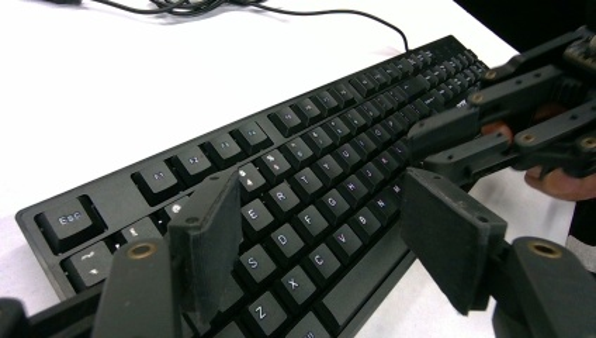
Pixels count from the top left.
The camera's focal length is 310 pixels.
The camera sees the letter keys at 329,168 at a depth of 183 millimeters.
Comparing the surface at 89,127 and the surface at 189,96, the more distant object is the surface at 189,96.
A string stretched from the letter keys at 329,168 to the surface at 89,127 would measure 137 millimeters.
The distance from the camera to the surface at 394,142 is 225 millimeters.
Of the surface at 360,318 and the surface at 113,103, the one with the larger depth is the surface at 113,103.
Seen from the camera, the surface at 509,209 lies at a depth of 257 millimeters.
